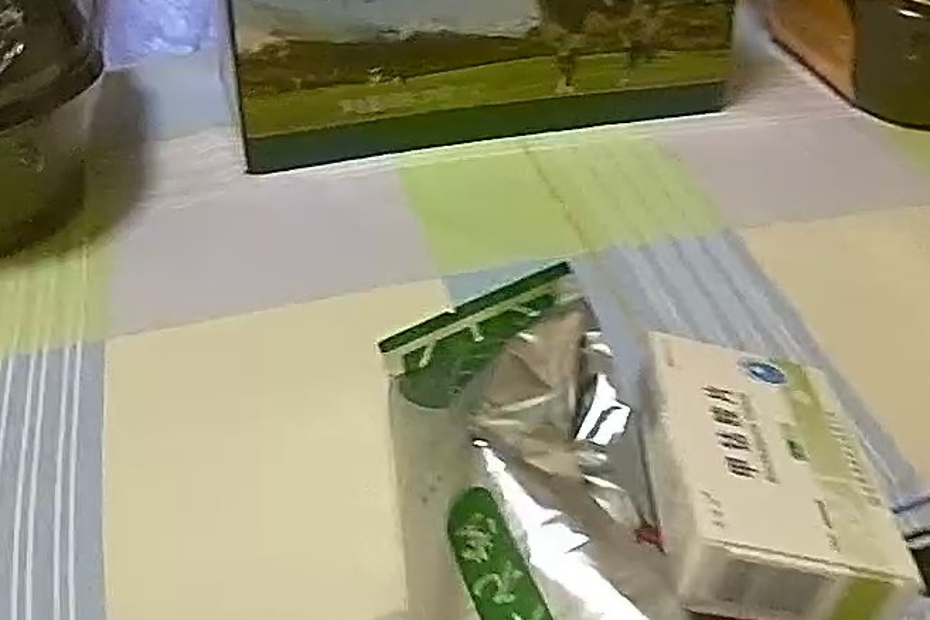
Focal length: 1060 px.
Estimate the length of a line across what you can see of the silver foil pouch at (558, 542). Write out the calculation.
Real span ≈ 7.4 cm
Opposite edges: (408, 596), (643, 513)
Span in pixels = √((643 - 408)² + (596 - 513)²) = 249 px
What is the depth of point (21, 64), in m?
0.413
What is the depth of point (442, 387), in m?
0.352
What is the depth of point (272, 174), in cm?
52.7
